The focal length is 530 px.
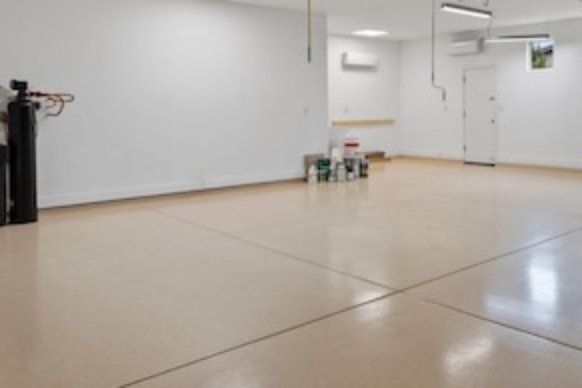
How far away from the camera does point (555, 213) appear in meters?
5.93

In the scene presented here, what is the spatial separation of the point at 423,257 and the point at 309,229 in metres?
1.65

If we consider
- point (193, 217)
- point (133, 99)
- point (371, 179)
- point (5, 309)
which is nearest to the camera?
point (5, 309)

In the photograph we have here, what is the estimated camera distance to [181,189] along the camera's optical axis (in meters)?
8.71

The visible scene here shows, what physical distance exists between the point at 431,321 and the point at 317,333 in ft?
2.20

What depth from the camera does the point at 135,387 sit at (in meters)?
2.85

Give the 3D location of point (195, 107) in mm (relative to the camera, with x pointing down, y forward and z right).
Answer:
(-1374, 8657, -1356)

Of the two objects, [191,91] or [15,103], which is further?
[191,91]

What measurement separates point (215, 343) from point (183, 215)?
397 cm

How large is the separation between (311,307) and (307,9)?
6.76m

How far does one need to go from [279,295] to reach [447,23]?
7.97 metres

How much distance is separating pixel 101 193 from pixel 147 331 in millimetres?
4954

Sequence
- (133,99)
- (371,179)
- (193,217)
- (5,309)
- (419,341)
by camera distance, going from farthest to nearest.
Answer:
(371,179)
(133,99)
(193,217)
(5,309)
(419,341)

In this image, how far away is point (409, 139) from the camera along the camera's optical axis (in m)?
13.1

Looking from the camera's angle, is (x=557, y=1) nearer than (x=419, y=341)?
No

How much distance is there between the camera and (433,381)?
8.28 ft

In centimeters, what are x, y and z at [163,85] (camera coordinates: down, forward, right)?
(-164, 835, -175)

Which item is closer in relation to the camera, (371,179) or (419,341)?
(419,341)

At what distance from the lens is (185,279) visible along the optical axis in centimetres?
447

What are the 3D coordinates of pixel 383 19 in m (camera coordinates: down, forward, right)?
(-3.34, 9.71, 1.75)

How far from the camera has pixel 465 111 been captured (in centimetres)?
1156

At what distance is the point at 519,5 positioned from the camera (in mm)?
7934

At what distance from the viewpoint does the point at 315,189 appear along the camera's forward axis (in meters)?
8.78
